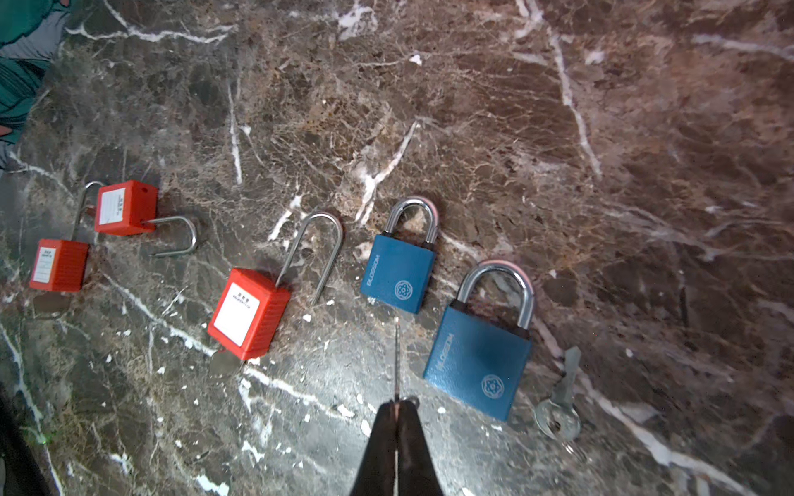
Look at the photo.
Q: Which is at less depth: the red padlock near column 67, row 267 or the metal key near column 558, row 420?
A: The metal key.
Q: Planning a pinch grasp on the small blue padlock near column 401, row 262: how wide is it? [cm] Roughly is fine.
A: Approx. 4 cm.
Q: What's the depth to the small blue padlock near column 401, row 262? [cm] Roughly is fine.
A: Approx. 16 cm.
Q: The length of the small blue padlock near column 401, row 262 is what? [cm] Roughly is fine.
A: Approx. 6 cm.
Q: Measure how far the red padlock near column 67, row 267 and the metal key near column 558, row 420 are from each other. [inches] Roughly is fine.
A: Approx. 16 in.
